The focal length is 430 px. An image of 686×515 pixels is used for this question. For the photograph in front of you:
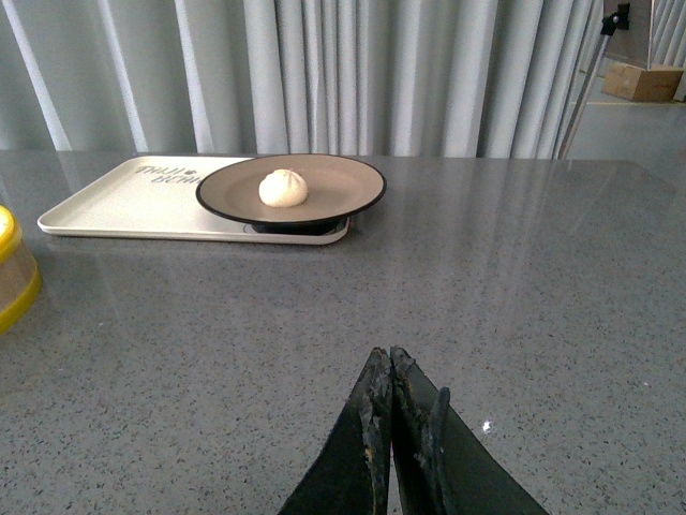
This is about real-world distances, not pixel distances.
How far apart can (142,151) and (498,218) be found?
648 mm

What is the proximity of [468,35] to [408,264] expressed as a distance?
443 mm

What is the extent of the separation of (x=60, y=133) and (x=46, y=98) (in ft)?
0.206

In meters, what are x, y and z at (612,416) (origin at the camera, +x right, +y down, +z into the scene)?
(0.179, 0.103, 0.281)

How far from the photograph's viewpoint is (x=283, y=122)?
2.469ft

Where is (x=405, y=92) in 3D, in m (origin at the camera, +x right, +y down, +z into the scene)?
(0.106, -0.290, 0.725)

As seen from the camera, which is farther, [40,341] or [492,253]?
[492,253]

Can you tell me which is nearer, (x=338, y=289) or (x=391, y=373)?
(x=391, y=373)

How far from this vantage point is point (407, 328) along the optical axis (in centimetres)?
36.0

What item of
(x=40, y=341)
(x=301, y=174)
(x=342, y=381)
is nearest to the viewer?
(x=342, y=381)

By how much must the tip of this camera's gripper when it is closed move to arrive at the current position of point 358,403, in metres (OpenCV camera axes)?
(-0.005, 0.003, -0.024)

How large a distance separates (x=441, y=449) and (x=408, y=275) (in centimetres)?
37.1

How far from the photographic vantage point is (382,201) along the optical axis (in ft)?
1.960

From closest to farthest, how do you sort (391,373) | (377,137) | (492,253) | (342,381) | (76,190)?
1. (391,373)
2. (342,381)
3. (492,253)
4. (76,190)
5. (377,137)

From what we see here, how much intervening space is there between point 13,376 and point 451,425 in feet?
1.200

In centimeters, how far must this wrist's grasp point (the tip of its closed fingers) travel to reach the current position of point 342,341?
25.0

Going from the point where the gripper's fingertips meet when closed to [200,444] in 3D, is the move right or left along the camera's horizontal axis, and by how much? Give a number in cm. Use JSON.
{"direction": "left", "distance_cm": 9.7}

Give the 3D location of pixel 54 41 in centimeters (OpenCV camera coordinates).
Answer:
(-48.6, -37.2, 71.0)

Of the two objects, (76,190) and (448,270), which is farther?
(76,190)

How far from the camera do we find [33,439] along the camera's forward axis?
270 mm

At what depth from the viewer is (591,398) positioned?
0.295 meters

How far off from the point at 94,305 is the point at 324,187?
0.301 metres

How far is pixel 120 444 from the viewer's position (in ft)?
0.873

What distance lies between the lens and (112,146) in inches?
32.68

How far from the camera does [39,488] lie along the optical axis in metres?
0.243

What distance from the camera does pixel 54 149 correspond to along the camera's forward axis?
824mm

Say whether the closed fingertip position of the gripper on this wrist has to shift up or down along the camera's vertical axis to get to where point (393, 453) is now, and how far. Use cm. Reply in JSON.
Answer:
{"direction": "down", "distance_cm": 1.7}
